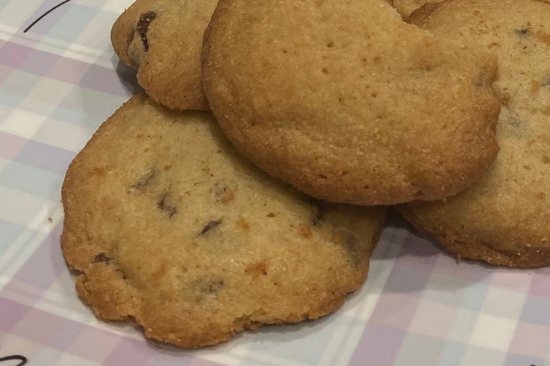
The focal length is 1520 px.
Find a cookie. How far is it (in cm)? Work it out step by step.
Location: (200, 232)
Edge pixels: (64, 188), (361, 281)
Apparent span = sqrt((361 - 64)^2 + (281 - 188)^2) = 311 px
Physical span: about 6.8 cm
Distance = focal length * physical span / apparent span = 1520 * 6.8 / 311 = 33.2 cm
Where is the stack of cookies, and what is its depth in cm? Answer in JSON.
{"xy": [355, 125], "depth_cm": 32.4}
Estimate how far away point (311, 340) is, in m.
0.32
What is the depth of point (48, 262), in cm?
33.7
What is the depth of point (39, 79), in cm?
38.5
